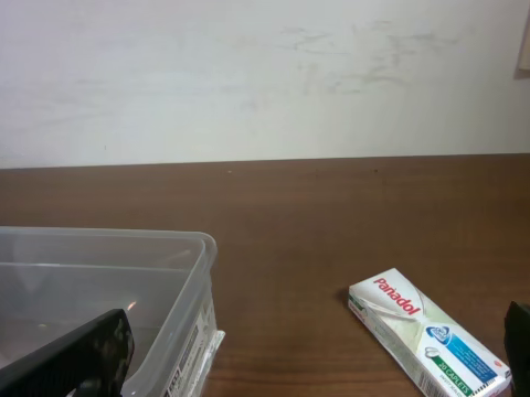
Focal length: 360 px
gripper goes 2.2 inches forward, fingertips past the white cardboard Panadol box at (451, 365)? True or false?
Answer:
False.
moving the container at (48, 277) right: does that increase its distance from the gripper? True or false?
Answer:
False.
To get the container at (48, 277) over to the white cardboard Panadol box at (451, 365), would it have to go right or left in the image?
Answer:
Right.
